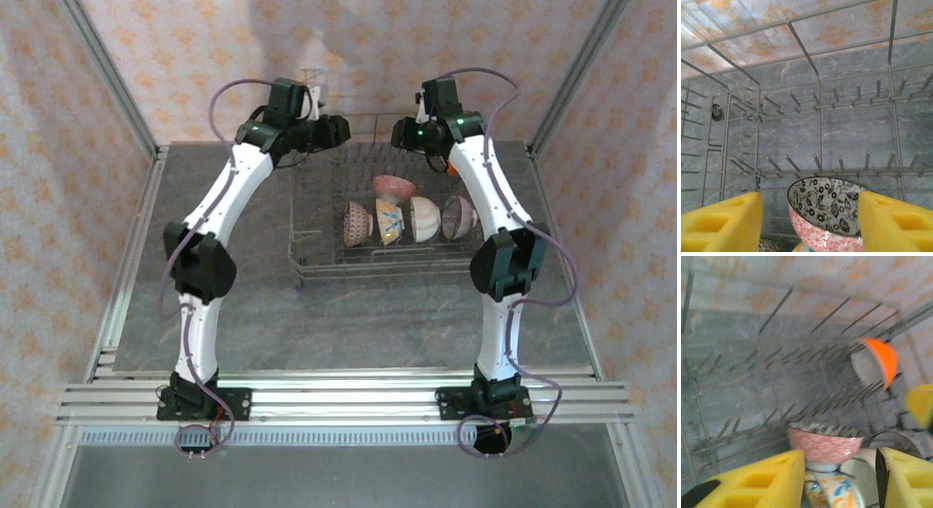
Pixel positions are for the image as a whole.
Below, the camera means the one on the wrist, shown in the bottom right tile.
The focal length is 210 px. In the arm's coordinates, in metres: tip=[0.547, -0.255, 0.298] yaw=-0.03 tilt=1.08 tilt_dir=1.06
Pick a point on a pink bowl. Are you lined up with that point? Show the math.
Pink bowl: pixel (824, 445)
Spot straight below the gripper: (713, 473)
Gap right in the picture ≈ 0.095 m
Gap up in the picture ≈ 0.032 m
Picture right, in the arm's axes = (cos(yaw), sin(yaw)) = (cos(-0.03), sin(-0.03)) = (1.000, -0.030)
Picture up, in the arm's axes = (-sin(yaw), cos(yaw)) = (0.030, 1.000)
Move = gap right · picture right + gap up · picture up = 0.095 · (1.000, -0.030) + 0.032 · (0.030, 1.000) = (0.096, 0.029) m
New position = tip + move = (0.547, -0.255) + (0.096, 0.029) = (0.643, -0.226) m
Distance to move = √(0.096² + 0.029²) = 0.100 m
Lined up (within 0.02 m)? 0.100 ≥ 0.02, so no
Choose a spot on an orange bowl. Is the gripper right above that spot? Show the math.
Orange bowl: pixel (880, 361)
Spot straight below the gripper: (713, 473)
Gap right in the picture ≈ 0.192 m
Gap up in the picture ≈ 0.180 m
Picture right, in the arm's axes = (cos(yaw), sin(yaw)) = (cos(-0.03), sin(-0.03)) = (1.000, -0.030)
Picture up, in the arm's axes = (-sin(yaw), cos(yaw)) = (0.030, 1.000)
Move = gap right · picture right + gap up · picture up = 0.192 · (1.000, -0.030) + 0.180 · (0.030, 1.000) = (0.197, 0.174) m
New position = tip + move = (0.547, -0.255) + (0.197, 0.174) = (0.744, -0.081) m
Distance to move = √(0.197² + 0.174²) = 0.263 m
Lined up (within 0.02 m)? 0.263 ≥ 0.02, so no
